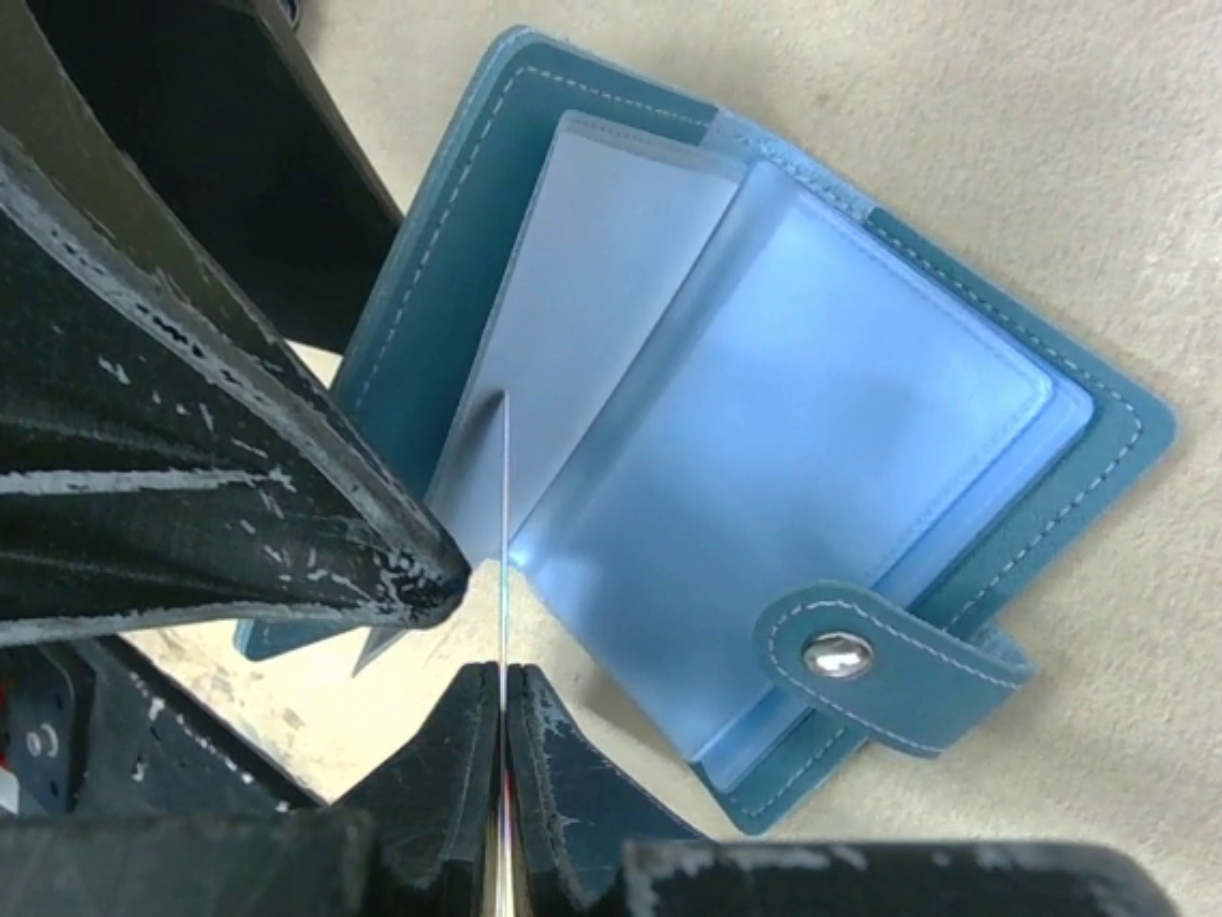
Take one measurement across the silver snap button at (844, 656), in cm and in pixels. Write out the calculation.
Actual size: about 1.1 cm
Opposite edges: (802, 656), (873, 656)
Size in pixels = 873 - 802 = 71 px
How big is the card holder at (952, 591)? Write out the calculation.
Actual size: about 11.5 cm
Opposite edges: (402, 233), (1030, 669)
Size in pixels = sqrt((1030 - 402)^2 + (669 - 233)^2) = 765 px
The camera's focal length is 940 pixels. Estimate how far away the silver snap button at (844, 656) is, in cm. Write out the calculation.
Depth = focal length * actual size / size in pixels = 940 * 1.1 / 71 = 14.6 cm
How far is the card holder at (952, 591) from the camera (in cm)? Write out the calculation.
Depth = focal length * actual size / size in pixels = 940 * 11.5 / 765 = 14.1 cm
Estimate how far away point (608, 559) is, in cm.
18.0
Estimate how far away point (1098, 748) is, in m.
0.147
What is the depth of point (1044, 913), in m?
0.032
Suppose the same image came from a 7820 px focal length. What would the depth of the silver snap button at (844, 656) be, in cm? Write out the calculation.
Depth = focal length * actual size / size in pixels = 7820 * 1.1 / 71 = 121.2 cm
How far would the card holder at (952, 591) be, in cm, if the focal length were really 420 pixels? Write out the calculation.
Depth = focal length * actual size / size in pixels = 420 * 11.5 / 765 = 6.3 cm
